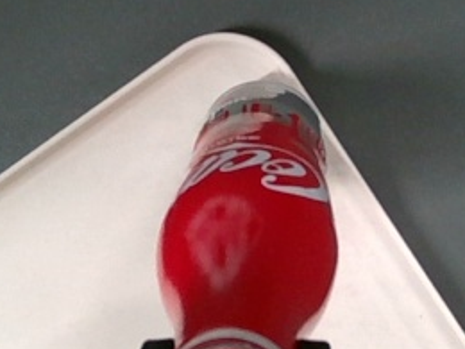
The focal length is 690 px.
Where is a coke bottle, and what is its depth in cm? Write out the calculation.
Position in the image: (247, 242)
Endpoints: (162, 290), (322, 305)
Size in pixels = √((322 − 162)² + (305 − 290)²) = 161 px
True size ≈ 3.9 cm
Depth = focal length × true size / size in pixels = 690 × 3.9 / 161 = 16.7 cm
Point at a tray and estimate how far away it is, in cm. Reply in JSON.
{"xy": [4, 323], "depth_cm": 34.3}
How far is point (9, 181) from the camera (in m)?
0.327
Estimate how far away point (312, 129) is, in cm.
27.1
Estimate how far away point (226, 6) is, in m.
0.299
